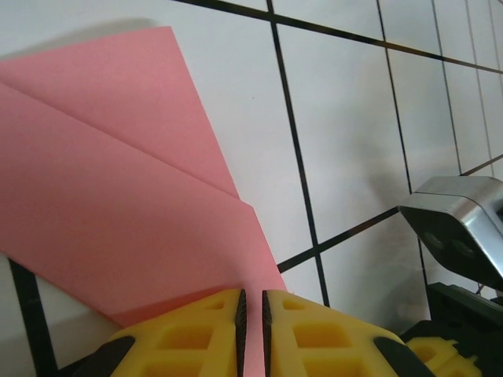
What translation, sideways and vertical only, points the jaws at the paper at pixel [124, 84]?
Left by 1.4 inches; up by 2.4 inches

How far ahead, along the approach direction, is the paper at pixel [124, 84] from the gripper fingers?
0.9 inches

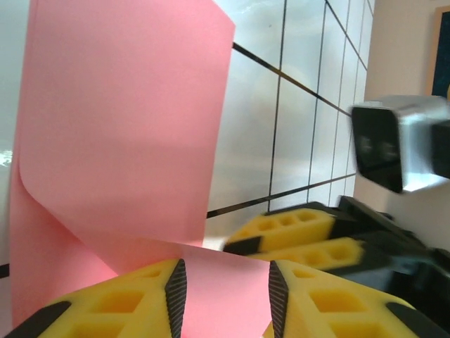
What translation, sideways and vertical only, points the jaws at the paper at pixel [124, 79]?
Left by 1.6 inches; up by 2.2 inches

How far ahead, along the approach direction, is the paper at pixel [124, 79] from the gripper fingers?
1.7 inches

